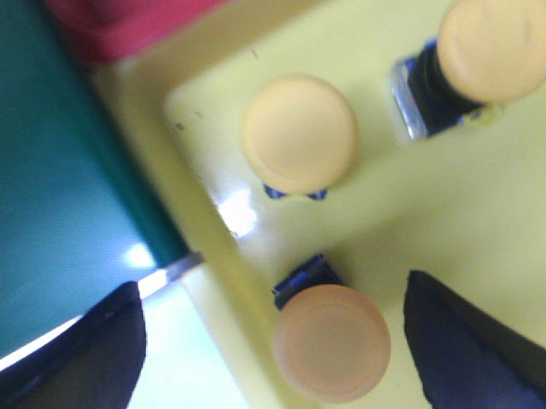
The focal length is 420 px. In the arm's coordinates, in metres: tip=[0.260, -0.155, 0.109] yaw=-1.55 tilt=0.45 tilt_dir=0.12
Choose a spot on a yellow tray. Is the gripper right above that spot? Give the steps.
Yellow tray: at (448, 204)
Spot straight below the gripper: (287, 282)
Gap right in the picture ~ 0.079 m
Gap up in the picture ~ 0.033 m
Picture right, in the arm's axes = (cos(yaw), sin(yaw)) = (cos(-1.55), sin(-1.55)) = (0.021, -1.000)
Picture up, in the arm's axes = (-sin(yaw), cos(yaw)) = (1.000, 0.021)
Move = gap right * picture right + gap up * picture up = 0.079 * (0.021, -1.000) + 0.033 * (1.000, 0.021) = (0.035, -0.078) m
Target = tip + move = (0.260, -0.155) + (0.035, -0.078) = (0.295, -0.233) m
Distance to move = sqrt(0.035**2 + (-0.078)**2) = 0.085 m
Lined up (within 0.02 m)? 0.085 >= 0.02, so no
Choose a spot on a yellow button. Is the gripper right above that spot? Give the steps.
Yellow button: at (300, 123)
Spot straight below the gripper: (287, 282)
Gap right in the picture ~ 0.007 m
Gap up in the picture ~ 0.057 m
Picture right, in the arm's axes = (cos(yaw), sin(yaw)) = (cos(-1.55), sin(-1.55)) = (0.021, -1.000)
Picture up, in the arm's axes = (-sin(yaw), cos(yaw)) = (1.000, 0.021)
Move = gap right * picture right + gap up * picture up = 0.007 * (0.021, -1.000) + 0.057 * (1.000, 0.021) = (0.057, -0.006) m
Target = tip + move = (0.260, -0.155) + (0.057, -0.006) = (0.317, -0.161) m
Distance to move = sqrt(0.057**2 + (-0.006)**2) = 0.057 m
Lined up (within 0.02 m)? 0.057 >= 0.02, so no
